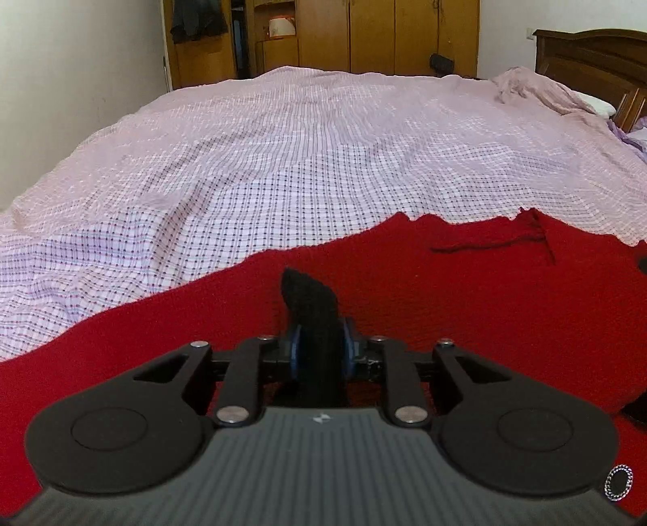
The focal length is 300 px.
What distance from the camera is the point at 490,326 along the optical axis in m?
0.162

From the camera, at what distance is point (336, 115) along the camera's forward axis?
53.6cm

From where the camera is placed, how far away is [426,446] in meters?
0.050

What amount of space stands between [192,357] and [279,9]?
10.008 feet

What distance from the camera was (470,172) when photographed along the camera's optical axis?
32.8 cm

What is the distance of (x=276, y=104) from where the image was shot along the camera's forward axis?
2.087 ft

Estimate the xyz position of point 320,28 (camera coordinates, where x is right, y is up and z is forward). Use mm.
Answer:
(-26, 1881, 1942)

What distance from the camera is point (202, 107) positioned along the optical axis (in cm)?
68.2

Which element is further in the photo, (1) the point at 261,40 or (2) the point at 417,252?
(1) the point at 261,40

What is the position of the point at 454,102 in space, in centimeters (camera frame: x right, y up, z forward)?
(33.1, 40.0, 64.4)

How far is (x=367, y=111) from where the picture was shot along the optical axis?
0.559 meters

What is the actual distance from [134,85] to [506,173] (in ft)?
9.259

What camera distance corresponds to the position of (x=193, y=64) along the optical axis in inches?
91.59

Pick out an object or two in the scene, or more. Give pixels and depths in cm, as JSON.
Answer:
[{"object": "checked bed", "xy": [282, 161], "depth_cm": 35.8}, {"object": "red knit garment", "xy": [404, 283], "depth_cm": 19.2}]

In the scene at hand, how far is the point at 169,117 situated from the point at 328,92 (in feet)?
1.382

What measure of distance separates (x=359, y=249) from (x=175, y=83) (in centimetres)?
329.2

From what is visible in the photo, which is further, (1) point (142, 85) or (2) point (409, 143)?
(1) point (142, 85)

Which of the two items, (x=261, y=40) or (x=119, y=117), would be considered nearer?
(x=119, y=117)
